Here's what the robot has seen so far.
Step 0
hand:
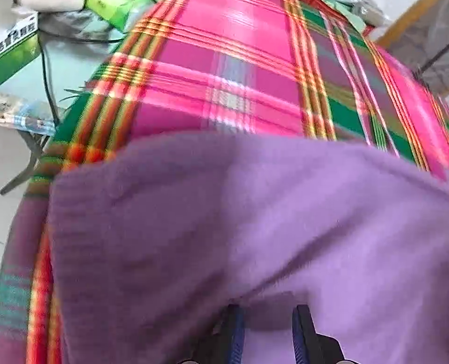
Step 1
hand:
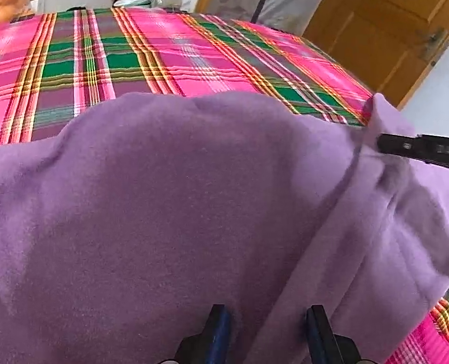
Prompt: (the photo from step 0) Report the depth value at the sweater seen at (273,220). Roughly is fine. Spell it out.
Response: fourteen centimetres

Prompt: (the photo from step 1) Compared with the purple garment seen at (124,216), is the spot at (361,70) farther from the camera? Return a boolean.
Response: true

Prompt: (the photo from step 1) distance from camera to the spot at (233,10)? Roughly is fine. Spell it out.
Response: one hundred sixty centimetres

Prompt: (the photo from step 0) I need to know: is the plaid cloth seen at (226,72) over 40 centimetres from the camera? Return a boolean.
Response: false

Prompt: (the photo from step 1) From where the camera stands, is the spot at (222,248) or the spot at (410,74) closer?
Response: the spot at (222,248)

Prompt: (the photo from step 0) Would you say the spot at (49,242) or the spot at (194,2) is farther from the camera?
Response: the spot at (194,2)

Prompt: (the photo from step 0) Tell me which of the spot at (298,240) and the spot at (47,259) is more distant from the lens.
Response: the spot at (298,240)

